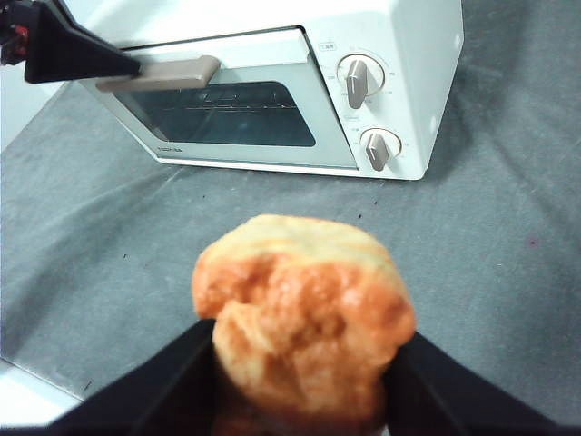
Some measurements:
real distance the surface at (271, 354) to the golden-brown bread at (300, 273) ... 0.017 m
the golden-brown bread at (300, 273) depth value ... 0.083 m
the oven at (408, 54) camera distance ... 0.299 m
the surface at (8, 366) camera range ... 0.479 m
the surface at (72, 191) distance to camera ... 0.644 m
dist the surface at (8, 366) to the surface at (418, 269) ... 0.479 m
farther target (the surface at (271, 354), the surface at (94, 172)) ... the surface at (94, 172)
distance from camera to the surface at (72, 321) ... 0.484 m
